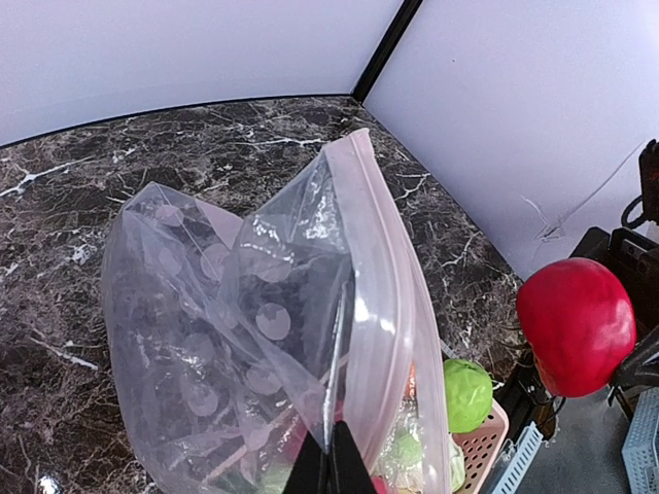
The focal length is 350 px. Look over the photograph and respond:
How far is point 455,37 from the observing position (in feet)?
2.22

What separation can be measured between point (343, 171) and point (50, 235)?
16.10 inches

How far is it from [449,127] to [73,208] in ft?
2.55

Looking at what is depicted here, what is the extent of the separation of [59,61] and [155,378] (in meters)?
0.47

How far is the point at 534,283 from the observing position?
165mm

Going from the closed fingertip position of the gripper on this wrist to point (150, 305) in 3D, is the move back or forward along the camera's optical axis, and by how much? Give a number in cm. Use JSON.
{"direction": "forward", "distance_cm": 20.0}

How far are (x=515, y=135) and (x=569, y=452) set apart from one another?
0.65m

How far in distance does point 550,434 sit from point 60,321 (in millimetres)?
729

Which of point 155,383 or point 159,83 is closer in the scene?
point 155,383

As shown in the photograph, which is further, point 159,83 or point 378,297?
point 159,83

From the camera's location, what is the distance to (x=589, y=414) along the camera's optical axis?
1.712ft

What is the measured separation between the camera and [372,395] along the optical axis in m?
0.09

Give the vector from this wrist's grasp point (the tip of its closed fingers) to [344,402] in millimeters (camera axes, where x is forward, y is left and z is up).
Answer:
(-5, -4, 13)

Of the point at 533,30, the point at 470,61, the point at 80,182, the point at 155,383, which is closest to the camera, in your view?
the point at 155,383

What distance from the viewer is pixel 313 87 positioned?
79.3 centimetres

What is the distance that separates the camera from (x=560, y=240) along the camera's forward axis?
64.9cm

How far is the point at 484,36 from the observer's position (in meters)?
0.63

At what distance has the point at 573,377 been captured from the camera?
139 mm

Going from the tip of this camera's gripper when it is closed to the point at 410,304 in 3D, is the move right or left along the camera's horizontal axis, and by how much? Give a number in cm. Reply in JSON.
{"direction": "right", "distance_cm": 2.1}

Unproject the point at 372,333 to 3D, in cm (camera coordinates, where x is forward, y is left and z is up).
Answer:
(8.8, -1.3, -2.2)

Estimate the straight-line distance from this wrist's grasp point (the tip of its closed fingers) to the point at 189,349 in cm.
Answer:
21.7

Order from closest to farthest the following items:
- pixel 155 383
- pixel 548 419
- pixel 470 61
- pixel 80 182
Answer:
pixel 155 383 < pixel 80 182 < pixel 548 419 < pixel 470 61

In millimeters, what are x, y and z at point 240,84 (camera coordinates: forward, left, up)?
(651, 162, 331)

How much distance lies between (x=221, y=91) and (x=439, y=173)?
21.36 inches

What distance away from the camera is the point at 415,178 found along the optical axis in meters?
0.73

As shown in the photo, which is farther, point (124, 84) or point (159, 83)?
point (159, 83)

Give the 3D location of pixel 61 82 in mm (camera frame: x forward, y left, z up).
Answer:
(398, 398, 254)
